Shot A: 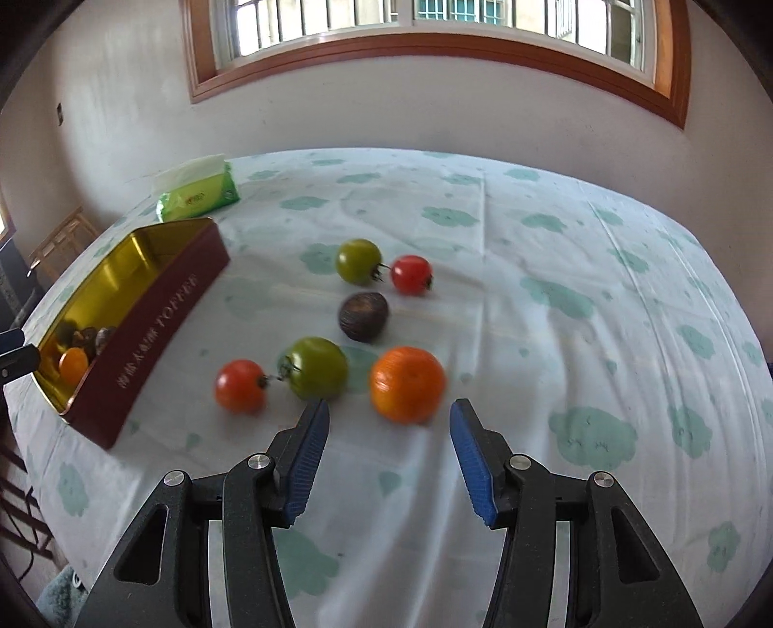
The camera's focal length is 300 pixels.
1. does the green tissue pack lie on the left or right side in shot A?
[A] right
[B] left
B
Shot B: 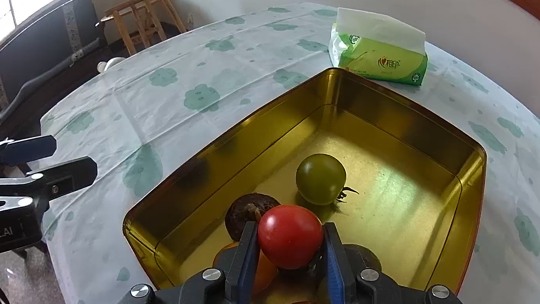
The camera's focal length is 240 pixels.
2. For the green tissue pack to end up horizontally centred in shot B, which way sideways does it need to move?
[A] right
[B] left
B
